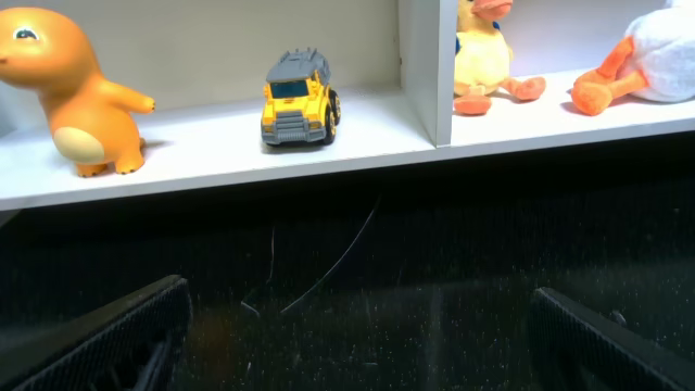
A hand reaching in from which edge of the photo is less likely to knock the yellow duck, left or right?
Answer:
left
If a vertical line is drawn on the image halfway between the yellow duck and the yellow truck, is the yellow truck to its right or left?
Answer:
left
